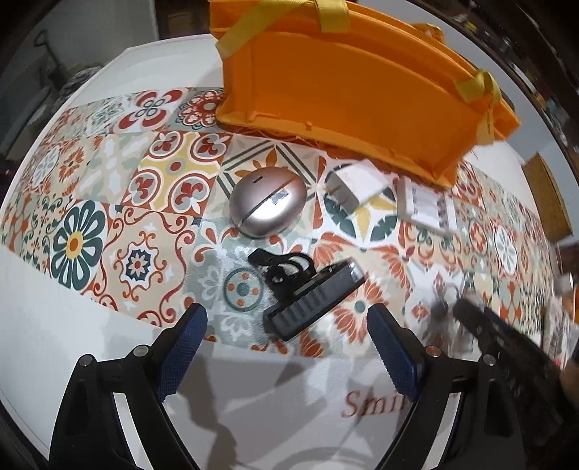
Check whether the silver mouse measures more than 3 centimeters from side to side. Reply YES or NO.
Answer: YES
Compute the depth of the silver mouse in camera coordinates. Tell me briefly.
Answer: Seen from the camera, the silver mouse lies at a depth of 15.3 centimeters.
